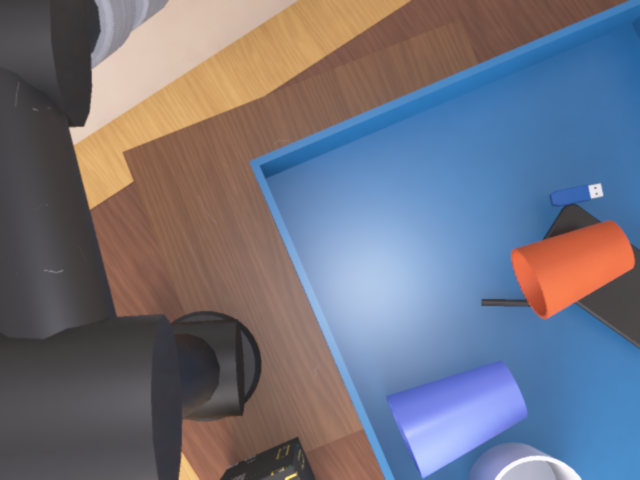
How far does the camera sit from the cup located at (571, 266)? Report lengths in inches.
30.2
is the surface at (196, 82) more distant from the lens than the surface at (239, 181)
yes
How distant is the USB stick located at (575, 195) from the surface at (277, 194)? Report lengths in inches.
10.8
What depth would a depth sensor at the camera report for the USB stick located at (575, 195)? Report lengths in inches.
32.8
